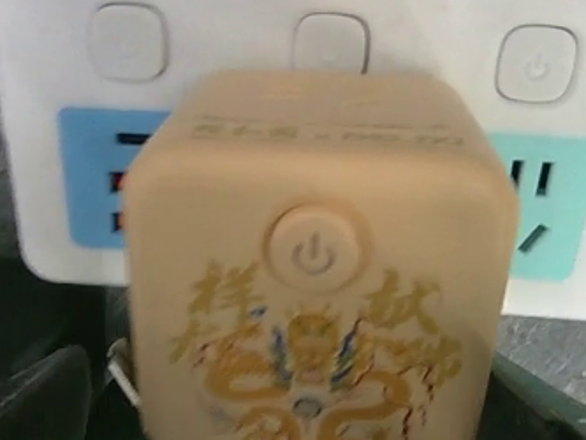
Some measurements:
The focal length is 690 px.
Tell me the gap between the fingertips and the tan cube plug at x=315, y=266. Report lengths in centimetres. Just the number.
5.6
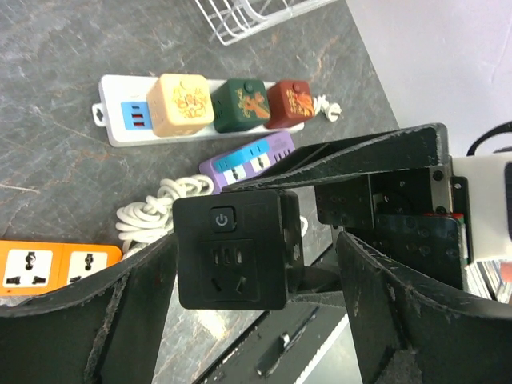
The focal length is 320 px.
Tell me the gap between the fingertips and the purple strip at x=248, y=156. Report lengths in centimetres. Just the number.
23.5
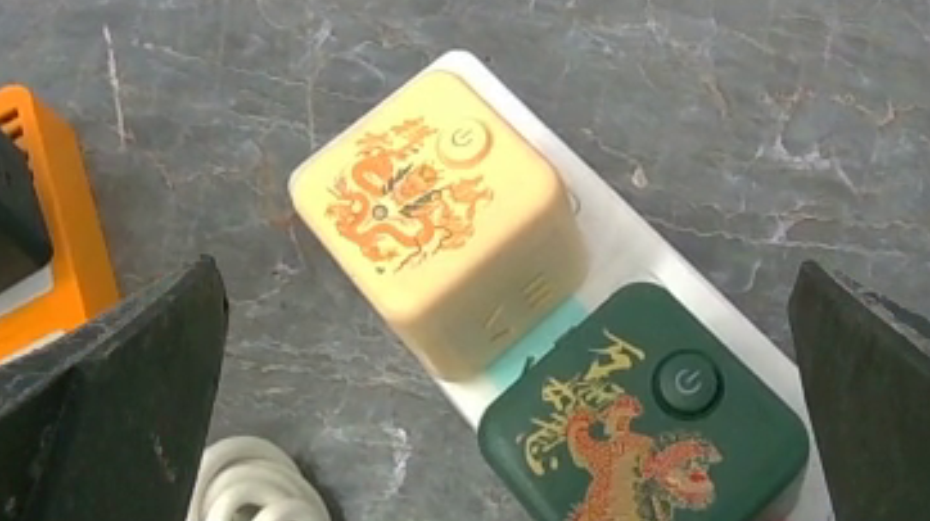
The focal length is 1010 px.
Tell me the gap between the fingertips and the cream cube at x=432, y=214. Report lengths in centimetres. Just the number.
10.4
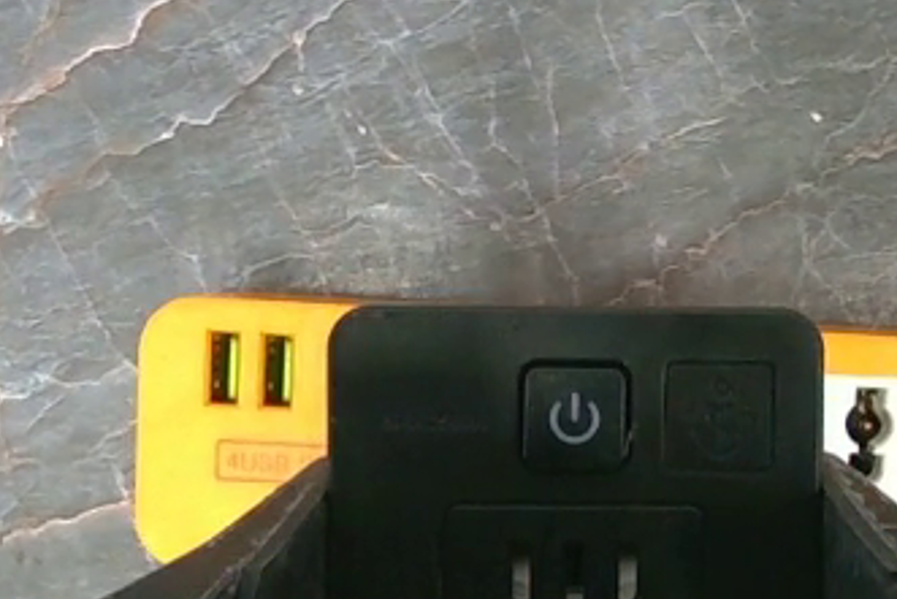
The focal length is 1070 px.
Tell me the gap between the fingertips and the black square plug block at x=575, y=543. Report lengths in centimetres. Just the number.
2.4
